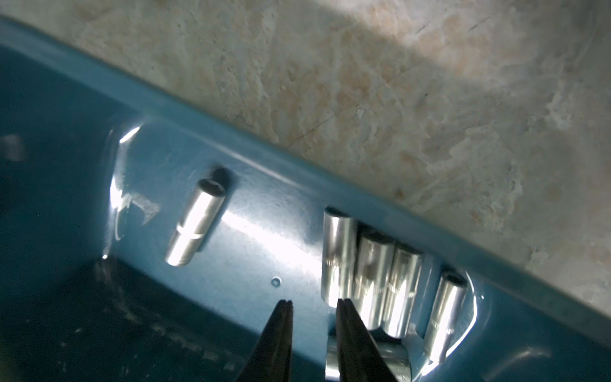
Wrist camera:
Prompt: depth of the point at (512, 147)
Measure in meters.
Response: In this image, the depth of the point at (512, 147) is roughly 0.100 metres.

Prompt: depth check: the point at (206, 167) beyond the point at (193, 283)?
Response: No

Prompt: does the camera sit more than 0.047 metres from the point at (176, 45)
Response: Yes

